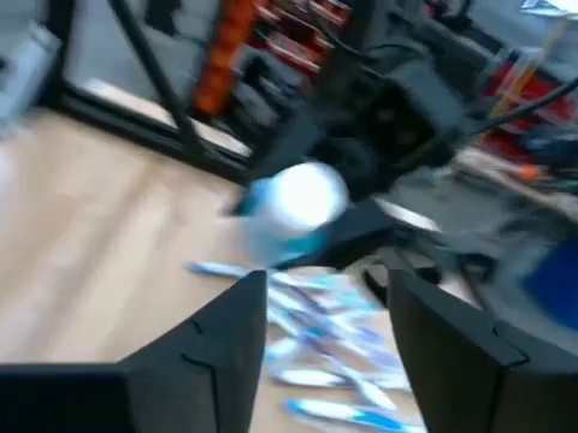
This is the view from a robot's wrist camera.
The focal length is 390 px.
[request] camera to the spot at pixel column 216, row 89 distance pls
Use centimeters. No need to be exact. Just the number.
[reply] 250
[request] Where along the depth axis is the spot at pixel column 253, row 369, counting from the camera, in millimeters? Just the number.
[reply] 86
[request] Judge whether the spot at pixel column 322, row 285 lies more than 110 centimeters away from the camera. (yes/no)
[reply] no
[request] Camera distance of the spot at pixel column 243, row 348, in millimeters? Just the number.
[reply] 76
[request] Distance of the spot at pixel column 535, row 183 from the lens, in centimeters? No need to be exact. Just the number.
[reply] 252
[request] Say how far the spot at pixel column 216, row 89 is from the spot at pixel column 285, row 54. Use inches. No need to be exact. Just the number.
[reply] 20
